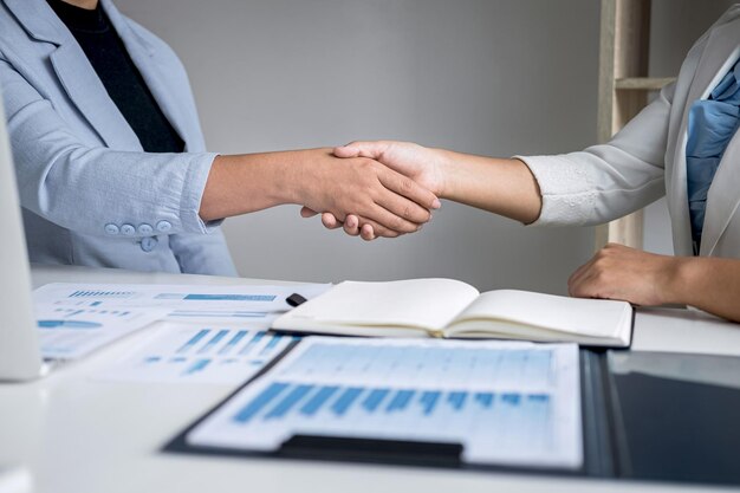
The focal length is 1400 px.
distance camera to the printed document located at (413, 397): 82.6 cm
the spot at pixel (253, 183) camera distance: 122.4 cm
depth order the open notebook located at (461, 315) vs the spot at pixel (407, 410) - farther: The open notebook located at (461, 315)
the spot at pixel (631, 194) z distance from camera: 136.1 cm
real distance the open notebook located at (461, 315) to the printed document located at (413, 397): 14.7 cm
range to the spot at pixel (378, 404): 81.7 cm
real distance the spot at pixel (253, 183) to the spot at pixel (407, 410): 45.8 cm
